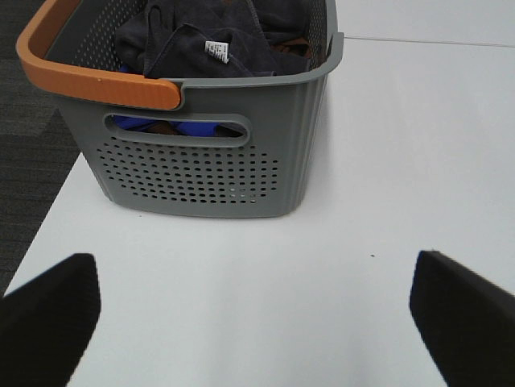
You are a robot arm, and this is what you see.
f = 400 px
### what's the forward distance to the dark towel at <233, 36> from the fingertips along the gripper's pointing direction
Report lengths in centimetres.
40.5 cm.

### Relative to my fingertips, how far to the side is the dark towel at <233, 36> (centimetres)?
Left 2.1 cm.

